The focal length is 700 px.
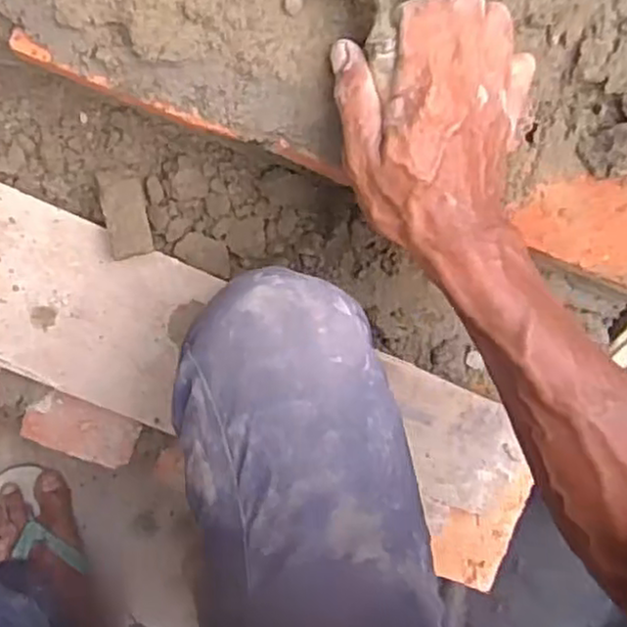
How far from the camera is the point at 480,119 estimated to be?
41.0 centimetres

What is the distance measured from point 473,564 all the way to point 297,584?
272 mm

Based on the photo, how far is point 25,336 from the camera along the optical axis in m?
0.523

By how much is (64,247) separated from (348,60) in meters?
0.251

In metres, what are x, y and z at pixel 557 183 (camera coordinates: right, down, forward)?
(0.159, -0.085, 0.503)

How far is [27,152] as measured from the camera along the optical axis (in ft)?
1.690

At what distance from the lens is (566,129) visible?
50.0cm

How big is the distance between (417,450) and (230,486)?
236 mm

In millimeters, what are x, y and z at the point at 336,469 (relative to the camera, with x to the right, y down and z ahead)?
(13, 92, 414)

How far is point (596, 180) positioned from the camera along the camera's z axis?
506mm

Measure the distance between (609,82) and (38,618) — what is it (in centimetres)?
60.6

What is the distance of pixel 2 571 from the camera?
61.0cm

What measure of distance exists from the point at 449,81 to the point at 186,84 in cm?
15.7

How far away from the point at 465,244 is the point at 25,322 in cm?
32.9

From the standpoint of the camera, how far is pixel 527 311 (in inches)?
16.05

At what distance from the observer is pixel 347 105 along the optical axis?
412 millimetres

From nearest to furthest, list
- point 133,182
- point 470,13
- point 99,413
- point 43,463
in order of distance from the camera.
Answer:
1. point 470,13
2. point 133,182
3. point 99,413
4. point 43,463

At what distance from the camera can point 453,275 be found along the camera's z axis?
1.358 feet

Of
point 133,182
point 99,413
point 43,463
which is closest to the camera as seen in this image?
point 133,182

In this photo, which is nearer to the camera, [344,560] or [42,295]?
[344,560]

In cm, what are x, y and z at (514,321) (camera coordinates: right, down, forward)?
(10.8, 0.5, 40.7)

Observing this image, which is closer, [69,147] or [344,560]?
[344,560]

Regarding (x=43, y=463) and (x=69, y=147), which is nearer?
(x=69, y=147)
